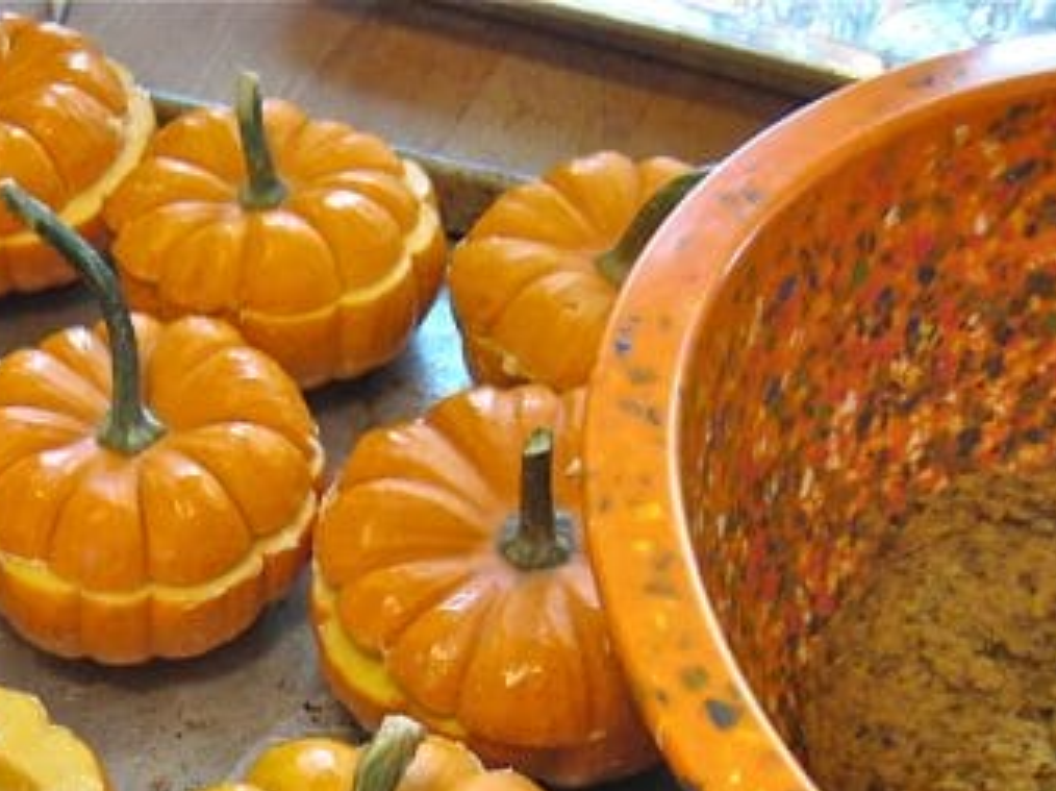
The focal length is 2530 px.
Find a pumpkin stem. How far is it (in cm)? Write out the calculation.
Position in the image: (110, 307)
Opposite edges: (10, 179), (151, 442)
Span in the image = sqrt((151 - 10)**2 + (442 - 179)**2) = 298 px
Actual span ~ 5.7 cm
Distance = focal length * actual span / span in the image = 2530 * 5.7 / 298 = 48.4 cm
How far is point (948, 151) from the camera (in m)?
0.423
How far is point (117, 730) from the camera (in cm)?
50.9
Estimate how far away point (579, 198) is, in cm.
53.2
